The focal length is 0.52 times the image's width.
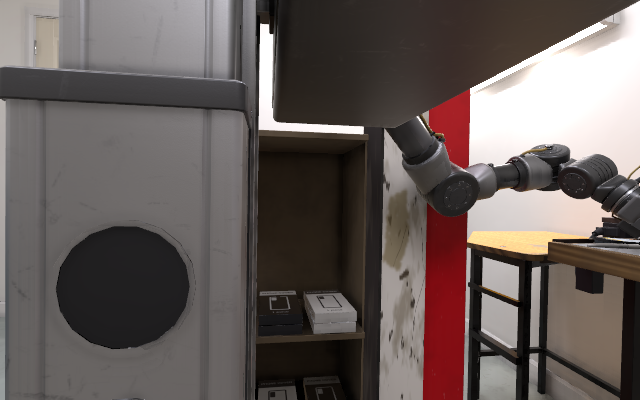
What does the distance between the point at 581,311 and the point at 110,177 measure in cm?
168.0

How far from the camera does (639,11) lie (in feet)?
3.733

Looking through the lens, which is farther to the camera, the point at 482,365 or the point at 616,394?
the point at 482,365

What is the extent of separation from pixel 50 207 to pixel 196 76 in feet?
0.323

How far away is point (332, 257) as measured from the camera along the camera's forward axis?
3.304 feet

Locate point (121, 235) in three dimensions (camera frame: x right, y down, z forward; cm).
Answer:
(-10.0, 1.8, 17.1)

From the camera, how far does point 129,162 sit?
171mm

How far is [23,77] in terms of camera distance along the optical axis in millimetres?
162

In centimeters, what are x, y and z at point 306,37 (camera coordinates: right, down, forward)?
(-0.8, -9.8, 20.6)

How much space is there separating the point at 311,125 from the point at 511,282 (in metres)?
1.643

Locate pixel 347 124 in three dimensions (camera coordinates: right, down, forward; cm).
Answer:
(3.7, -10.2, 45.9)

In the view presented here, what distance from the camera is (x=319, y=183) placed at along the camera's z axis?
0.997m

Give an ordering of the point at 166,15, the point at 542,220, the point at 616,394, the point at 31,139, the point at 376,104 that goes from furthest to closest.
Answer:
the point at 542,220 > the point at 616,394 > the point at 376,104 > the point at 166,15 > the point at 31,139

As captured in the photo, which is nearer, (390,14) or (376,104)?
(390,14)

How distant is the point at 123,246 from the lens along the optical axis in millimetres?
171

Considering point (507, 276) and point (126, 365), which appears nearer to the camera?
point (126, 365)

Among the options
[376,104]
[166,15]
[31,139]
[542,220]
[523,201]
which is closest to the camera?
[31,139]

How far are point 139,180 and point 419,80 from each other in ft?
0.728

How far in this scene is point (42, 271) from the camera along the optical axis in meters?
0.168

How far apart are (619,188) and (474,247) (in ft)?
1.613

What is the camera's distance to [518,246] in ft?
3.340

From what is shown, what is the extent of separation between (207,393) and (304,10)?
0.206 meters

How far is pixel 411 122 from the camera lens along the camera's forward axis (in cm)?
61.3
